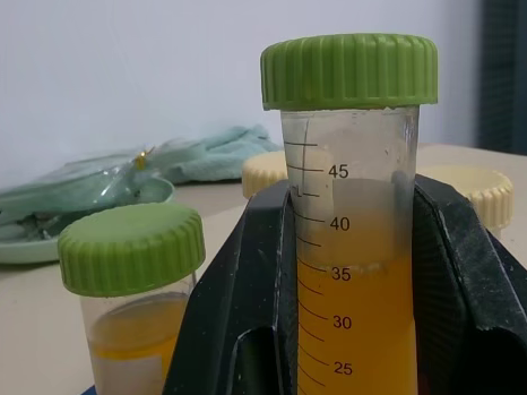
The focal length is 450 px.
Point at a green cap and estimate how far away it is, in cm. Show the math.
Position in the image: (123, 250)
Edge pixels: (60, 260), (202, 239)
Span in pixels = √((202 − 60)² + (260 − 239)²) = 144 px
True span ≈ 3.7 cm
Distance = focal length × true span ÷ span in pixels = 450 × 3.7 ÷ 144 = 11.6 cm
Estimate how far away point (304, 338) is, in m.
0.091
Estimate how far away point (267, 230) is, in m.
0.076
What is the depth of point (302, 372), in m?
0.093
